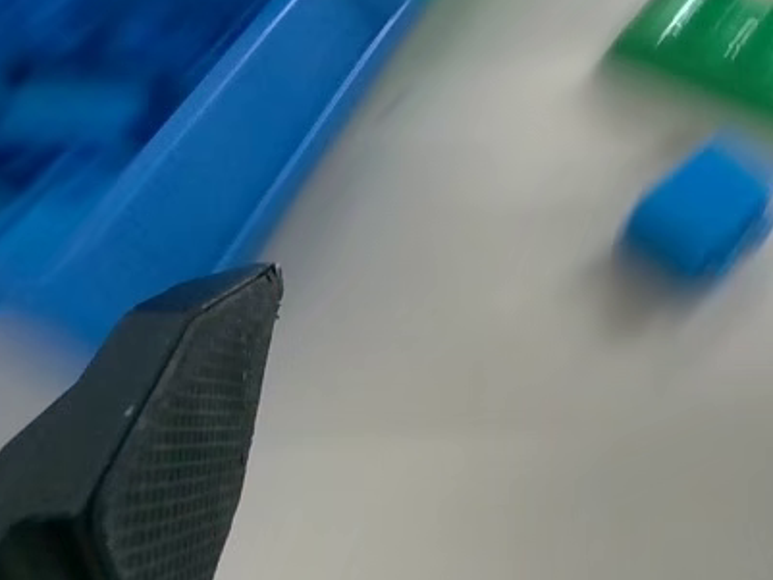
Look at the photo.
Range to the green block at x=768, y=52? Around 20 cm.
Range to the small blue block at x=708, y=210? Around 17 cm.
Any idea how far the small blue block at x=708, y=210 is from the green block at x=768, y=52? Estimated: 6 cm.
